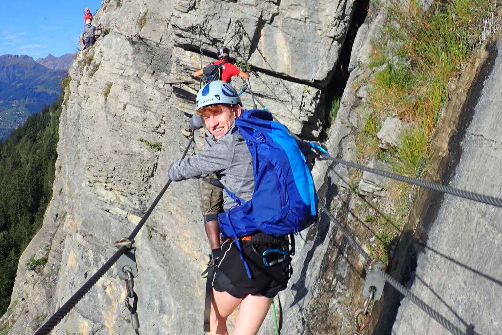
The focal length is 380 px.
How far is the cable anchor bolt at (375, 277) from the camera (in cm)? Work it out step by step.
Endpoints: (375, 259), (367, 297)
Actual span ≈ 29.1 cm
Apparent span = sqrt((375 - 367)^2 + (297 - 259)^2) = 39 px
Depth = focal length * actual span / apparent span = 380 * 29.1 / 39 = 283.5 cm
